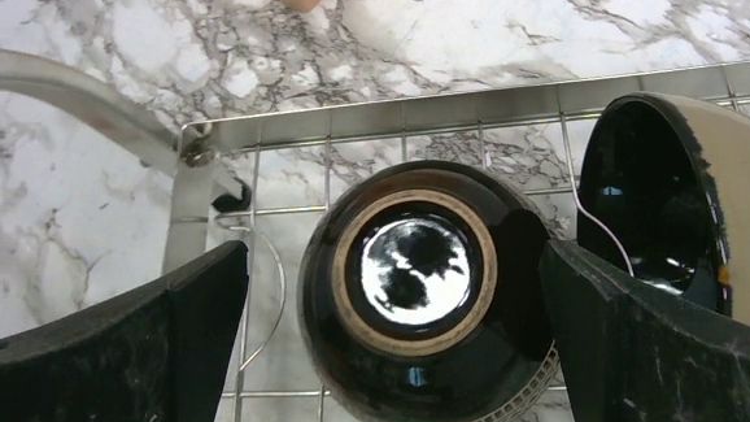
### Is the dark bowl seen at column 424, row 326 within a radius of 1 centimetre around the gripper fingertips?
No

